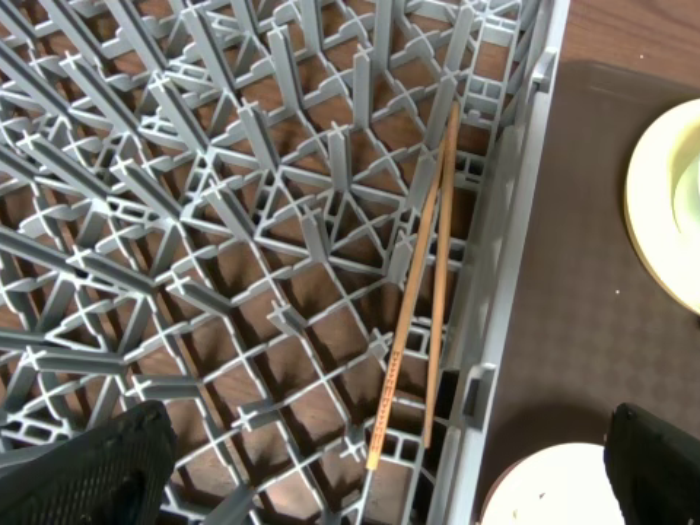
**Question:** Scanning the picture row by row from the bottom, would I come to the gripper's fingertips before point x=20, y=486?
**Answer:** no

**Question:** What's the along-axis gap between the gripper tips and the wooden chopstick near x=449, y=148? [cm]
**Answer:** 26.3

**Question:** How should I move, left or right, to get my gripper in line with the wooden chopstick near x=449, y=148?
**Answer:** right

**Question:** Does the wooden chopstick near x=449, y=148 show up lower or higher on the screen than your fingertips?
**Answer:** higher

